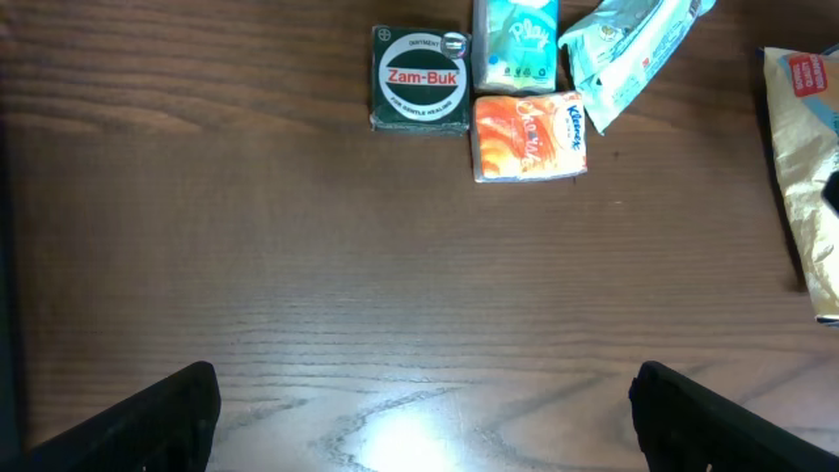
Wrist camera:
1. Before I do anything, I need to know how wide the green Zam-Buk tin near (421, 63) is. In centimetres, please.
6 cm
